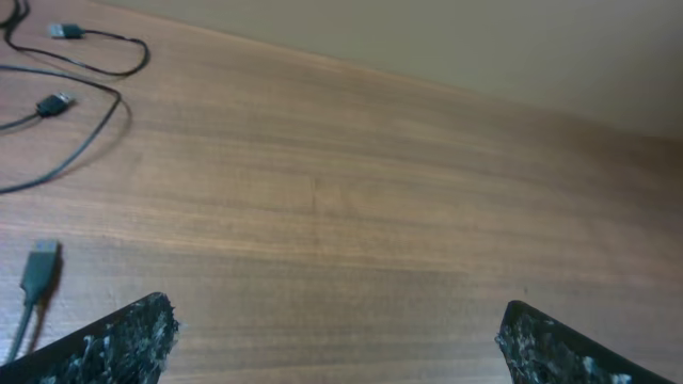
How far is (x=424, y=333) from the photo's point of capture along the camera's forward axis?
0.278m

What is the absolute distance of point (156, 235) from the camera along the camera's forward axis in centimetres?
26.7

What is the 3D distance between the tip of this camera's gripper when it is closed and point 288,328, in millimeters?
171

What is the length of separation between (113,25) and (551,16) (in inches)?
25.17

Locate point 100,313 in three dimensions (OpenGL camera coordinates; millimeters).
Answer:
(-155, -77, -220)

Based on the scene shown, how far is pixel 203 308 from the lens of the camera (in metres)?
0.241

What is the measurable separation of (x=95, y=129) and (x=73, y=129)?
0.017 m

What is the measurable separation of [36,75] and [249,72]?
0.221 m

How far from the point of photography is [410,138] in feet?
1.534

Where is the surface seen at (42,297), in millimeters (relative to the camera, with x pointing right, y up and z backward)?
(-190, -66, -216)

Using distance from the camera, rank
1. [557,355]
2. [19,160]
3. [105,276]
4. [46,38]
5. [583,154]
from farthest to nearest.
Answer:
[583,154] > [46,38] > [19,160] > [105,276] > [557,355]

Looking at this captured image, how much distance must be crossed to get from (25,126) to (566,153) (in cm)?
71.3

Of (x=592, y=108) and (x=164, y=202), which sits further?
(x=592, y=108)

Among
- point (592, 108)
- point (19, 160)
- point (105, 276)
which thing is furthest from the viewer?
point (592, 108)

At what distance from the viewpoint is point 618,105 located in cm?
68.9

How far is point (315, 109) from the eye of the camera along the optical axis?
1.468ft

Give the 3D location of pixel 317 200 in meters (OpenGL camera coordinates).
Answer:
(-0.025, -0.007, -0.342)

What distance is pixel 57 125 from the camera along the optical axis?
1.018 ft

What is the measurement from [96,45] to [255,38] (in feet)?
0.687

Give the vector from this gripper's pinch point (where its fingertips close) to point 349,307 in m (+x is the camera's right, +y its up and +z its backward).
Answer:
(0.007, -0.057, -0.179)

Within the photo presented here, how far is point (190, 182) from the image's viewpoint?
0.311 metres

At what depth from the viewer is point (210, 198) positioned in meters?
0.306

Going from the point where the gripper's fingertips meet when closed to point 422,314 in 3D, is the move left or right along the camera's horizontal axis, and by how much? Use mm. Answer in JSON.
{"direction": "right", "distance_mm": 68}

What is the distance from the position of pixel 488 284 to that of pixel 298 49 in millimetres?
435

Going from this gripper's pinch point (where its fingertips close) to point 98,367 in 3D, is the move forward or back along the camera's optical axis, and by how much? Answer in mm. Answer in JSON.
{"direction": "back", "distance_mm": 28}

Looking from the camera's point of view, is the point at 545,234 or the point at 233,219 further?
the point at 545,234

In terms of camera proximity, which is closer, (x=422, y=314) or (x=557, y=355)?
(x=557, y=355)
